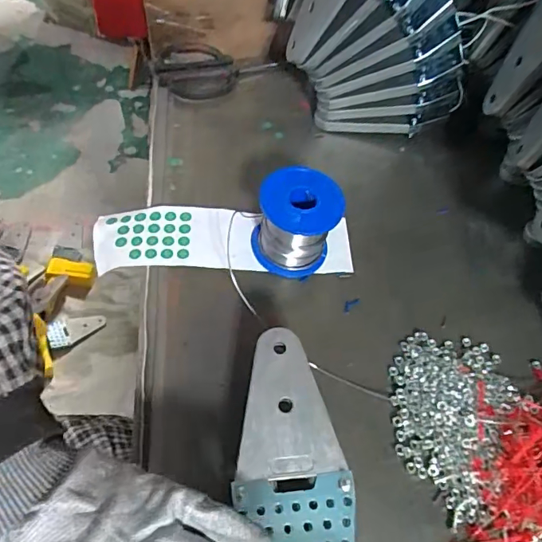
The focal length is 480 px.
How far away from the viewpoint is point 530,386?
37.8 cm

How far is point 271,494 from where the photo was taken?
273 mm

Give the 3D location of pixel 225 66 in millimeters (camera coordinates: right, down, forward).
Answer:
(-49, -221, 520)

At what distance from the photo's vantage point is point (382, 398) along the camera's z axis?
1.158 feet

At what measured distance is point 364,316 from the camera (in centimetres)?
39.0

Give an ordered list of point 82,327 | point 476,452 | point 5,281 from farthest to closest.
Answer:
point 82,327 > point 476,452 > point 5,281

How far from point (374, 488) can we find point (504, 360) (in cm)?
15.5

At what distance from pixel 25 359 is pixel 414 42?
1.259 feet

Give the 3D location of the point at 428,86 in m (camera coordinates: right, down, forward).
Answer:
(0.148, -0.174, 0.453)

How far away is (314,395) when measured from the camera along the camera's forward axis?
0.995ft

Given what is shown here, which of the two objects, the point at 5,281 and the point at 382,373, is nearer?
the point at 5,281

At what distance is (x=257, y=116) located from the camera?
0.500 metres

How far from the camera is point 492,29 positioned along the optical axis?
1.405ft

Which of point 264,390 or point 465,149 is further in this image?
point 465,149

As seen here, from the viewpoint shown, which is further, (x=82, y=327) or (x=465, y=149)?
(x=82, y=327)

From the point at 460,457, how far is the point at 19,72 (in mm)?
1849

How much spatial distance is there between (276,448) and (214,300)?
129mm

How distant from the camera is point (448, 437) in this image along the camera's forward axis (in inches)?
13.35

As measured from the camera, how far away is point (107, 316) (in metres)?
1.250

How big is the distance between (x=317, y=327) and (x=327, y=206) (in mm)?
94

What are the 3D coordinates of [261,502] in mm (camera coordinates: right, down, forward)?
(-5, 129, 270)

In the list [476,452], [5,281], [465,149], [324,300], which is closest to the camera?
[5,281]

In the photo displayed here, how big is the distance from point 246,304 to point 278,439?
10.6 centimetres
